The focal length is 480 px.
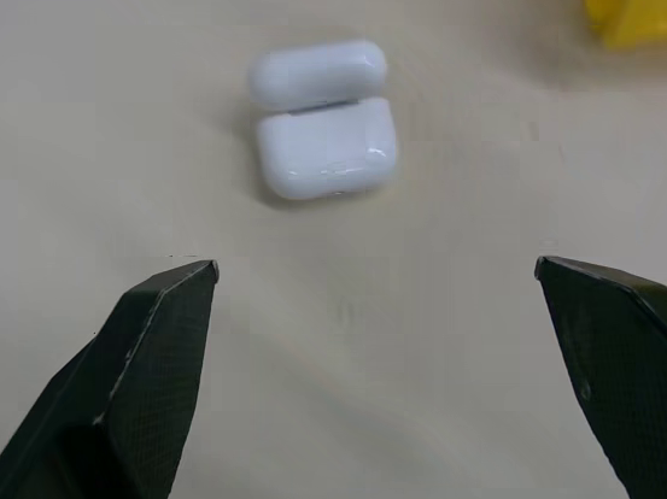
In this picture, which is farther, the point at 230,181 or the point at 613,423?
the point at 230,181

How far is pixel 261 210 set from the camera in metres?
0.184

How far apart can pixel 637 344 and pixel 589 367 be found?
0.014m

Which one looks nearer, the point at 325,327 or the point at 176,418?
the point at 176,418

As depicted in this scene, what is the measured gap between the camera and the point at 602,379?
0.257 feet

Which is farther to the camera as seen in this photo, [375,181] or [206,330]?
[375,181]

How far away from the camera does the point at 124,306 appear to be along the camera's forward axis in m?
0.070

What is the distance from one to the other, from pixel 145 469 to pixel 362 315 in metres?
0.111

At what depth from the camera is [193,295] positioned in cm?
8.7

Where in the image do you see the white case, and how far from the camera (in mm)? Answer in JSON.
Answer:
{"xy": [323, 129], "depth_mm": 180}

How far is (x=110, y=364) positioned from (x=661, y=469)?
2.97 inches

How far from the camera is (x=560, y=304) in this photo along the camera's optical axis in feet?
0.302

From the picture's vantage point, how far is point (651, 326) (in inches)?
2.65

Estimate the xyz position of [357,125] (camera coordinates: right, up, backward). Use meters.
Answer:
(0.009, 0.047, -0.181)

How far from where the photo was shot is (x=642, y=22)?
18.4cm

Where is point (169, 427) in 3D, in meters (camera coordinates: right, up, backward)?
(-0.025, -0.027, -0.071)

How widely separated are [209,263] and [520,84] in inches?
6.32

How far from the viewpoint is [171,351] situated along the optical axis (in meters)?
0.073
